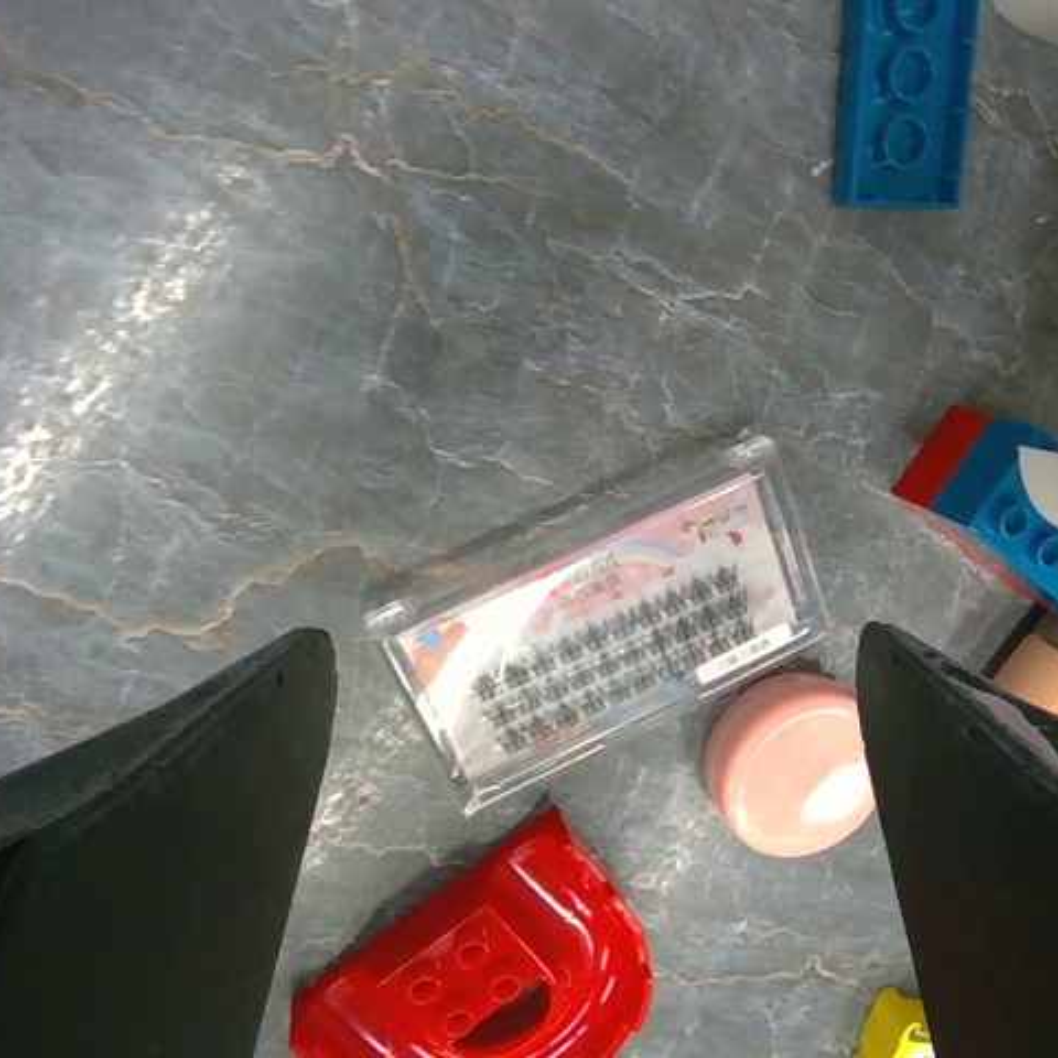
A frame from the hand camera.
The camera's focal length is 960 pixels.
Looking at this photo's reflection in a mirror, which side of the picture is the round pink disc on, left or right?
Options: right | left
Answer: left
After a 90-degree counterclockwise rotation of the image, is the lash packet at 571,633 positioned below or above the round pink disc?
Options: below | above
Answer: below
